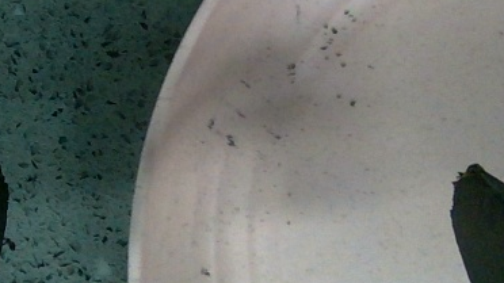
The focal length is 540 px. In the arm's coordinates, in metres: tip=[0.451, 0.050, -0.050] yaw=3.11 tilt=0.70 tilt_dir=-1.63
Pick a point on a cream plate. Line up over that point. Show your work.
Cream plate: at (407, 29)
Going straight down, the gripper lands at: (210, 181)
Gap right in the image: about 0.054 m
Gap up in the image: about 0.042 m
Image right, in the arm's axes = (cos(yaw), sin(yaw)) = (cos(3.11), sin(3.11)) = (-1.000, 0.032)
Image up, in the arm's axes = (-sin(yaw), cos(yaw)) = (-0.032, -1.000)
Move = gap right * image right + gap up * image up = 0.054 * (-1.000, 0.032) + 0.042 * (-0.032, -1.000) = (-0.055, -0.040) m
Goal = tip + move = (0.451, 0.050) + (-0.055, -0.040) = (0.396, 0.010) m
Length of the move = sqrt((-0.055)^2 + (-0.040)^2) = 0.068 m
Lined up to begin with (within 0.02 m)? 0.068 >= 0.02, so no
